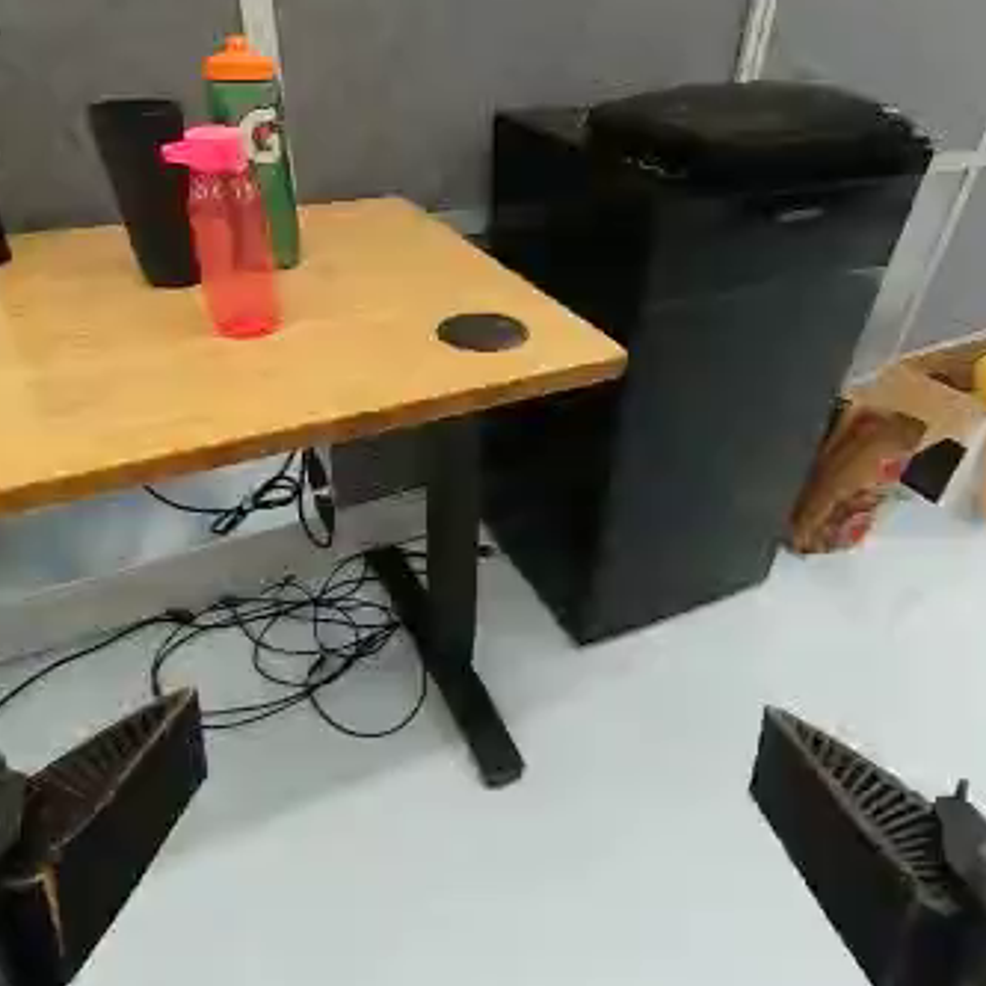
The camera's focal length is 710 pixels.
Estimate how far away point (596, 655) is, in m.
1.336
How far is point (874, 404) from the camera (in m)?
1.598
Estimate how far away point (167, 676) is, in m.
1.270
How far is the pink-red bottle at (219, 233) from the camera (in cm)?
66.1
